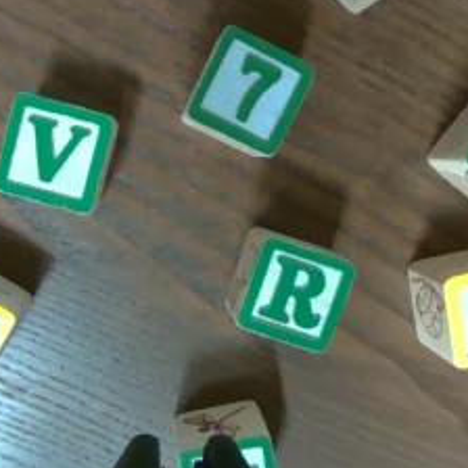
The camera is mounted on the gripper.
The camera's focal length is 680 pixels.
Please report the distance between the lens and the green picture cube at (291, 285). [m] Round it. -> 0.21
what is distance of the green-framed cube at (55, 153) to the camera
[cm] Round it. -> 20
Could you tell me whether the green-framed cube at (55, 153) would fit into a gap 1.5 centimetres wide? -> No
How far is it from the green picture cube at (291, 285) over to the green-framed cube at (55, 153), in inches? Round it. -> 3
